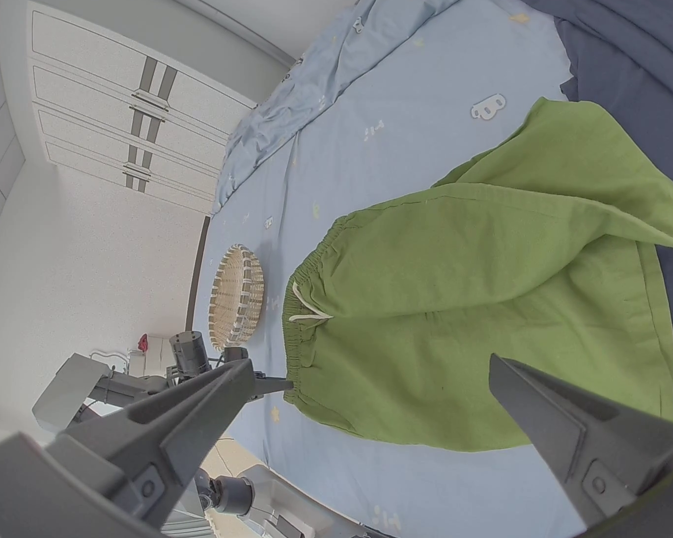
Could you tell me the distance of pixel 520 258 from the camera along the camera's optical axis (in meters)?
0.182

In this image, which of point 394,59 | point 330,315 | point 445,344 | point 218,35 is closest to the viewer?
point 445,344

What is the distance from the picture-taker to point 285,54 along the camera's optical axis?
1300 millimetres

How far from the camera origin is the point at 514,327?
21.1 centimetres

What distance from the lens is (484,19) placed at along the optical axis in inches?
10.53

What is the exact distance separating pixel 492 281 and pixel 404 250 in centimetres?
10.3

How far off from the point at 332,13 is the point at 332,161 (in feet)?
4.342

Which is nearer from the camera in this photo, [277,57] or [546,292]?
[546,292]

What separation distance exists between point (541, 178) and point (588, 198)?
0.158ft

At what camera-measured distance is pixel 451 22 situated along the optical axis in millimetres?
325

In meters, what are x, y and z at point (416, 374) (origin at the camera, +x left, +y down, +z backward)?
(-0.091, 0.127, -0.283)

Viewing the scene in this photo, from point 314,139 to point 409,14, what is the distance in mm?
387

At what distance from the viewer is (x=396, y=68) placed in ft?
1.394

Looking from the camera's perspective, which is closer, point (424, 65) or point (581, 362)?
point (581, 362)

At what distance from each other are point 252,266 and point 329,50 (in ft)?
2.092

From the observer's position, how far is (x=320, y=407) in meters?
0.381

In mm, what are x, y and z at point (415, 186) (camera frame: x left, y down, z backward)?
(-113, -119, -343)

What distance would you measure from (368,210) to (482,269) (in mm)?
212

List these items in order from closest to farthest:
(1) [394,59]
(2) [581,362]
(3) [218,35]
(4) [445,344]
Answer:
(2) [581,362] < (4) [445,344] < (1) [394,59] < (3) [218,35]

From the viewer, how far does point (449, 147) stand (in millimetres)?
306

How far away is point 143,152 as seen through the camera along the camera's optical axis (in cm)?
148.5

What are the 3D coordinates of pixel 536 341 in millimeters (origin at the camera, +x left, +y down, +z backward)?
(-183, 73, -192)

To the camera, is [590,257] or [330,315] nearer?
[590,257]
